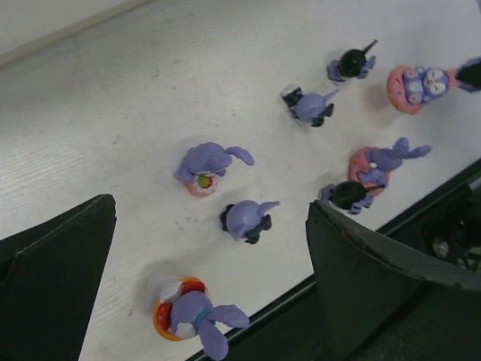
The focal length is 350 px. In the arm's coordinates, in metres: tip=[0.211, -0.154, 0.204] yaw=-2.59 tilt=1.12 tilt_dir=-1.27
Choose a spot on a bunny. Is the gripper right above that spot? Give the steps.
Bunny: at (193, 313)
Where the gripper would land: (123, 216)
Gap right in the picture ≈ 0.041 m
Gap up in the picture ≈ -0.072 m
Picture right, in the arm's axes = (cos(yaw), sin(yaw)) = (cos(-2.59), sin(-2.59)) = (-0.852, -0.524)
Picture up, in the arm's axes = (-sin(yaw), cos(yaw)) = (0.524, -0.852)
Move = gap right · picture right + gap up · picture up = 0.041 · (-0.852, -0.524) + (-0.072) · (0.524, -0.852) = (-0.073, 0.040) m
Target = tip + move = (0.211, -0.154) + (-0.073, 0.040) = (0.138, -0.114) m
Distance to move = √((-0.073)² + 0.040²) = 0.083 m
Lined up (within 0.02 m)? 0.083 ≥ 0.02, so no
